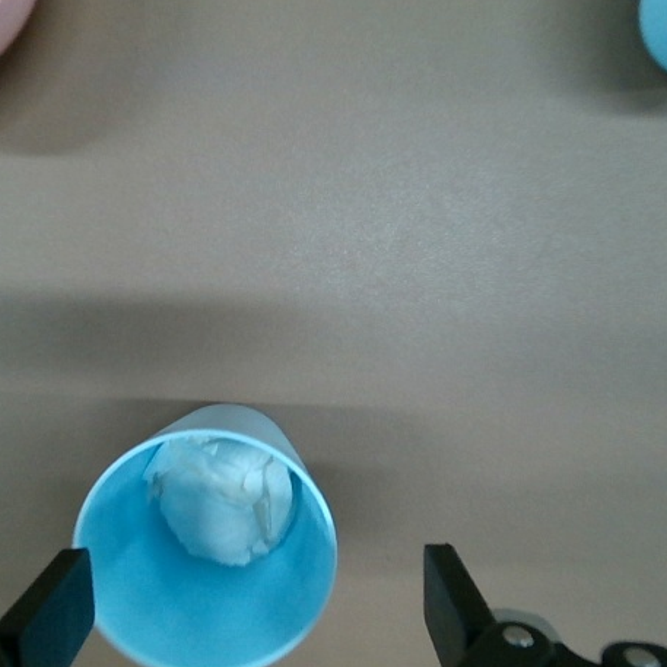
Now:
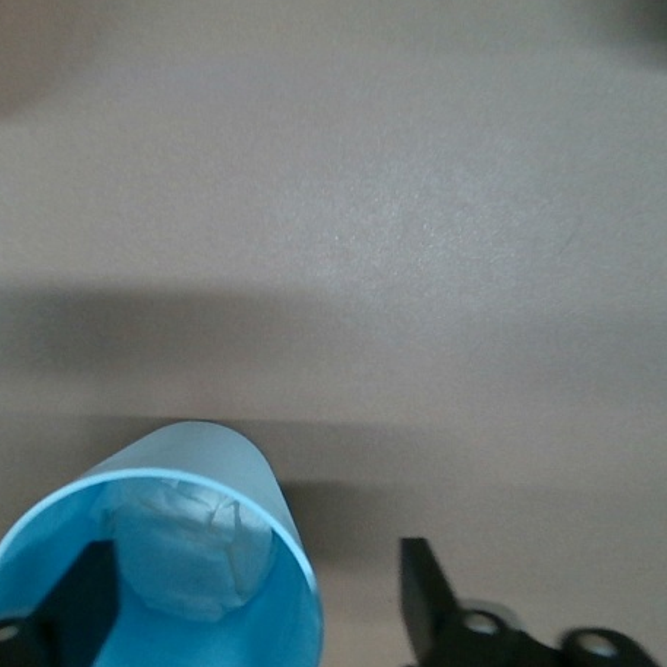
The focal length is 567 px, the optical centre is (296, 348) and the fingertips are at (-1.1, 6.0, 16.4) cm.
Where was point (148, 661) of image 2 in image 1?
[190, 598]
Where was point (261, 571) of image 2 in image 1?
[283, 523]
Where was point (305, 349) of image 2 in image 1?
[318, 345]
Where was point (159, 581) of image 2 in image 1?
[199, 532]
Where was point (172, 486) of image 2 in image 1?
[212, 454]
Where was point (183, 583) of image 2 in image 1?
[219, 533]
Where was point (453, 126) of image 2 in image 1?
[443, 160]
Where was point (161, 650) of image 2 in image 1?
[200, 589]
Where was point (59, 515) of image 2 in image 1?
[120, 478]
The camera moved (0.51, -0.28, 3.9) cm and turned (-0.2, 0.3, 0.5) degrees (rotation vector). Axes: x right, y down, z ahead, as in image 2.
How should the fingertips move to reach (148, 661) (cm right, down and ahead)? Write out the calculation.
Match in image 1: (190, 598)
Lens distortion: small
Corrected for the turn = (190, 598) rotated by (0.2, -0.3, -0.5) degrees = (189, 597)
Shift in y = 597 - 661 = -64 px
Pixels from centre = 597 - 348 = 249 px
Depth = (focal length * move down - pixels from centre * move ahead) / shift = (567 * (-0.28) - 249 * 3.9) / (-64) = (-158.76 - 971.1) / (-64) = -1129.86 / (-64) = 17.7 cm
Right of the camera ~ -4.7 cm
Down from the camera ~ 9.9 cm
From the fingertips = (right, down, depth) - fingertips = (-4.7, 9.9, 17.7) - (-1.1, 6.0, 16.4) = (-3.6, 3.9, 1.3) cm
If I closed now, would that point be between the fingertips? no
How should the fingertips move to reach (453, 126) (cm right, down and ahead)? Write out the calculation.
Match in image 1: (443, 160)
Lens distortion: small
Corrected for the turn = (443, 160) rotated by (0.2, -0.3, -0.5) degrees = (438, 157)
Shift in y = 157 - 126 = 31 px
Pixels from centre = 157 - 348 = -191 px
Depth = (focal length * move down - pixels from centre * move ahead) / shift = (567 * (-0.28) - (-191) * 3.9) / 31 = (-158.76 - (-744.9)) / 31 = 586.14 / 31 = 18.9 cm
Right of the camera = (x - centre x) * depth / focal length = (453 - 296) * 18.9 / 567 = 5.2 cm
Down from the camera = (y - centre y) * depth / focal length = (126 - 348) * 18.9 / 567 = -7.4 cm
From the fingertips = (right, down, depth) - fingertips = (5.2, -7.4, 18.9) - (-1.1, 6.0, 16.4) = (6.3, -13.4, 2.5) cm
If I closed now, would that point be between the fingertips? no
